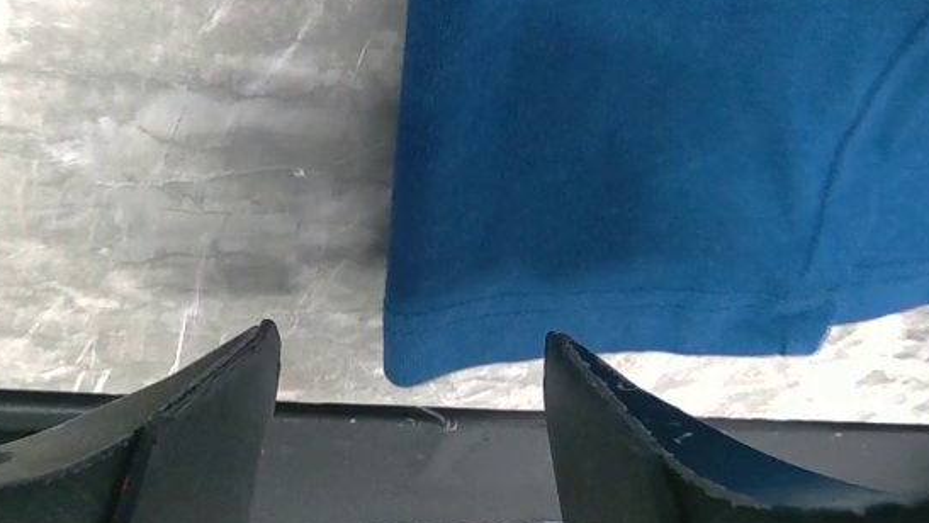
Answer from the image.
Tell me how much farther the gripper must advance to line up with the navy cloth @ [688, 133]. 3.7 centimetres
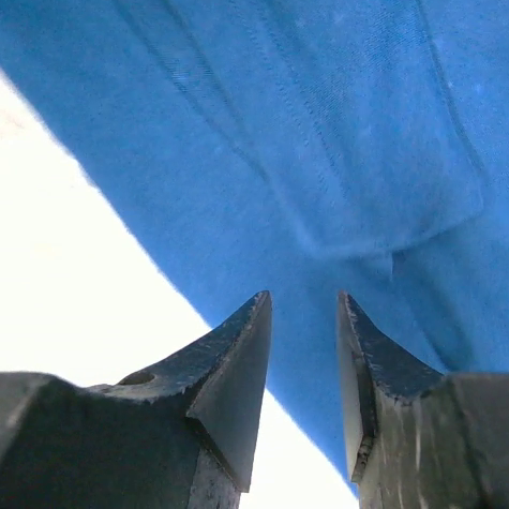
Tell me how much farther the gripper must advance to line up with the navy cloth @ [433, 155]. 4.7 centimetres
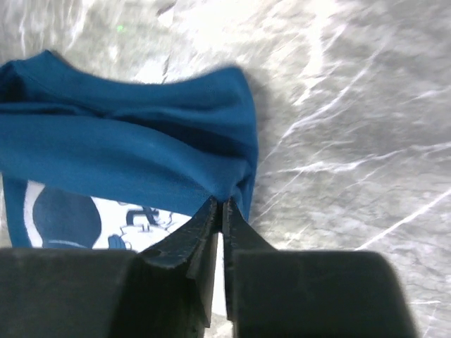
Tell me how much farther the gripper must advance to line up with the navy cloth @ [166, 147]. 3.7 centimetres
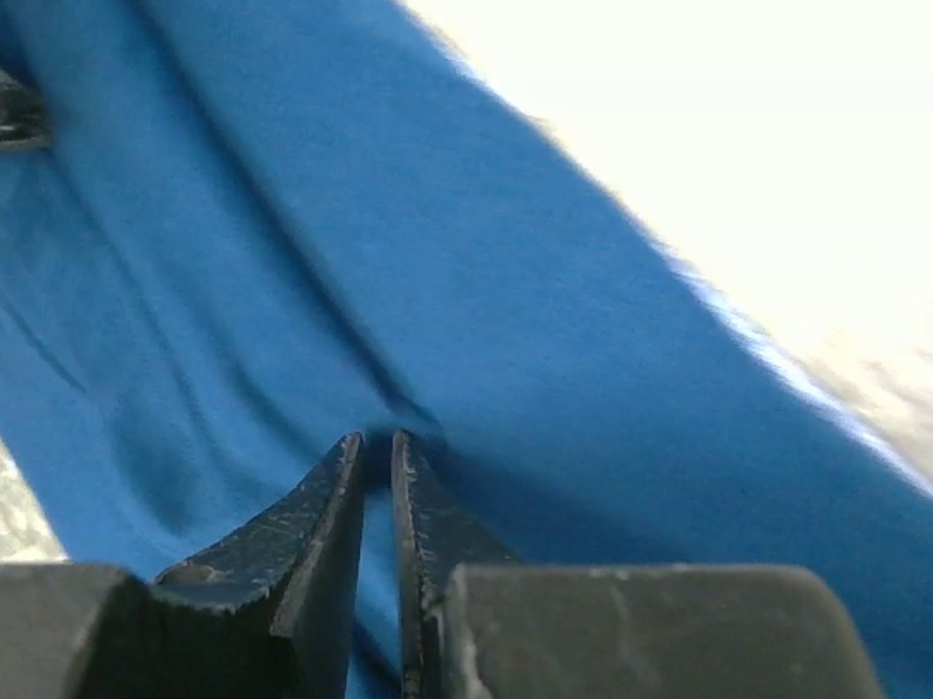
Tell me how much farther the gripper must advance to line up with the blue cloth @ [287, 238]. 4.1 centimetres
